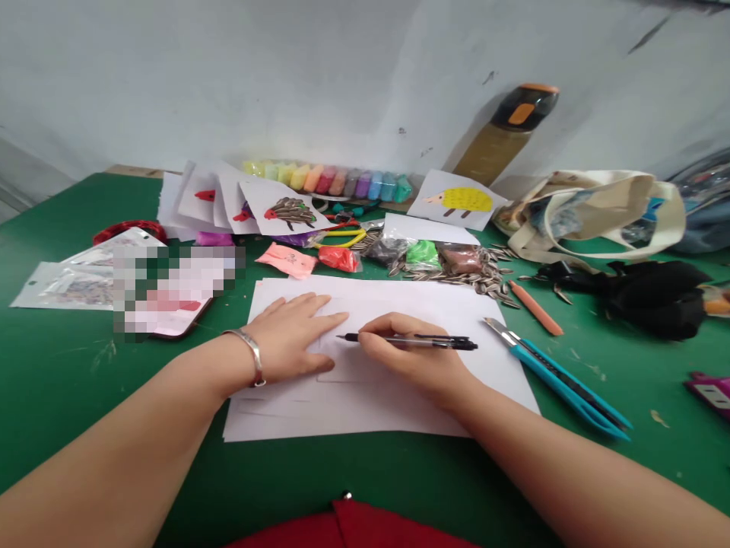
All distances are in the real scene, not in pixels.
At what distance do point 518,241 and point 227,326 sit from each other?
0.48m

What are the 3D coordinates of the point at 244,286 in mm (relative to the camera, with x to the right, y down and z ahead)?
(-162, 22, 295)

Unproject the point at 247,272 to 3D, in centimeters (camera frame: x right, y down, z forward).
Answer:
(-16.3, -0.2, 30.8)

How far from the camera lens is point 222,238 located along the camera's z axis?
322 mm

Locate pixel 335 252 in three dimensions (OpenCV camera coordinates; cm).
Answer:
(-4.4, -4.1, 33.5)

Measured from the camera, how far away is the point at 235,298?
280mm

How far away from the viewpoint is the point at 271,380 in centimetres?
17.1

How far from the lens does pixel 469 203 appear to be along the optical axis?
461mm

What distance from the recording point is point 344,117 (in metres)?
0.40

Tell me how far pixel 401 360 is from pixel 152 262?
0.37m

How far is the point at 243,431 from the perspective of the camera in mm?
193

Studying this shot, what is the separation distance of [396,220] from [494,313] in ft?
0.83

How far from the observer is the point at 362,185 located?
1.432 feet

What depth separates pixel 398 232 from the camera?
1.305 feet

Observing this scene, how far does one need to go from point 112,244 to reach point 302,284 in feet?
0.90

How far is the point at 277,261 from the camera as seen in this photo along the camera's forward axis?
1.059 feet

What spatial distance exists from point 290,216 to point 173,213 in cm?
14.8

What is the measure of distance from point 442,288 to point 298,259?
21.7 centimetres
